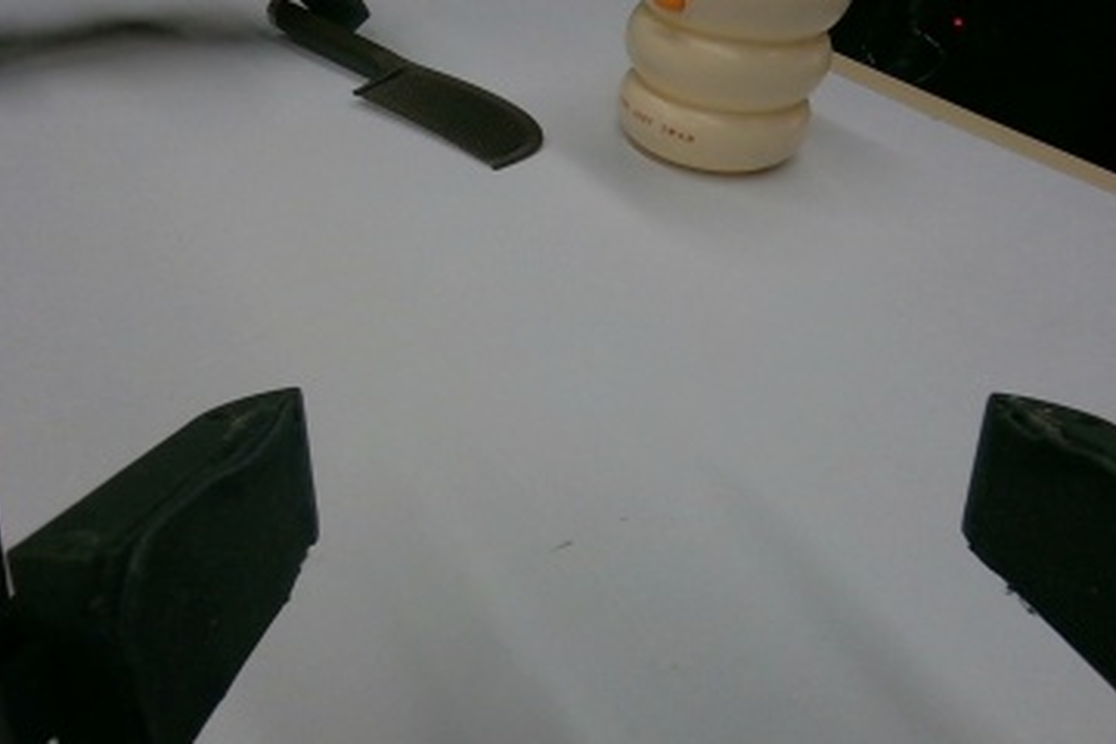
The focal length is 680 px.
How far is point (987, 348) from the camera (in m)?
0.26
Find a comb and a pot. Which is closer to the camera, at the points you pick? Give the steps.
Comb: at (438, 97), depth: about 36.4 cm
Pot: at (726, 85), depth: about 30.4 cm
Compare the depths: 30.4 < 36.4
Closer: pot
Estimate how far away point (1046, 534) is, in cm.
7.6
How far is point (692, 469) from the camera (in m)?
0.20
